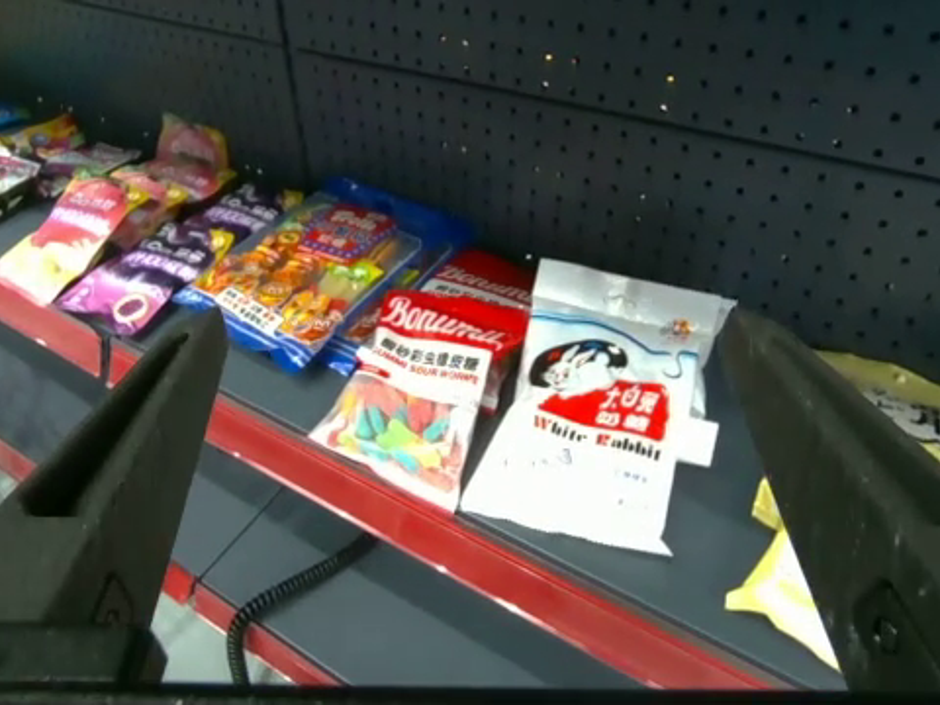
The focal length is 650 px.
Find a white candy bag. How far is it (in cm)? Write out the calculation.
Pixel: (572, 476)
Edge pixels: (517, 384), (694, 430)
Apparent span = sqrt((694 - 517)^2 + (430 - 384)^2) = 183 px
True span: about 12.5 cm
Depth = focal length * true span / apparent span = 650 * 12.5 / 183 = 44.4 cm
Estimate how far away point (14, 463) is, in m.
1.034
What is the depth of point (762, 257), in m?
0.526
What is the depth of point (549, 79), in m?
0.526
